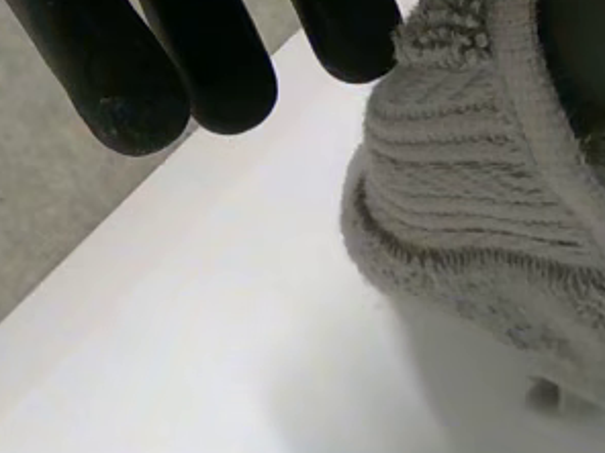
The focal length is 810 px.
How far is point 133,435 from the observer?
403 millimetres

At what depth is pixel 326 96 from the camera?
1.757 feet

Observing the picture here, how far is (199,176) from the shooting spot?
0.588 m

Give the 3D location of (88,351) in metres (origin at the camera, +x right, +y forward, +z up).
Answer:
(-0.127, 0.503, -0.074)

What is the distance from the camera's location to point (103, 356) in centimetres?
48.6

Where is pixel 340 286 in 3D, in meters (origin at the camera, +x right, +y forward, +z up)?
(0.018, 0.371, -0.027)

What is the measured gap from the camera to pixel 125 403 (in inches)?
16.97

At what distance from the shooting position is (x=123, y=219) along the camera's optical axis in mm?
633

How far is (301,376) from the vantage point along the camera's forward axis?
347 mm

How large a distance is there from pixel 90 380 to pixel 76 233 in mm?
211

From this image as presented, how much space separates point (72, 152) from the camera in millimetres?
642

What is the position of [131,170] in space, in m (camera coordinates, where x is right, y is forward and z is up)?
(-0.137, 0.661, 0.047)

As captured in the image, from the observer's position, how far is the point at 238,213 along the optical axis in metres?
0.500
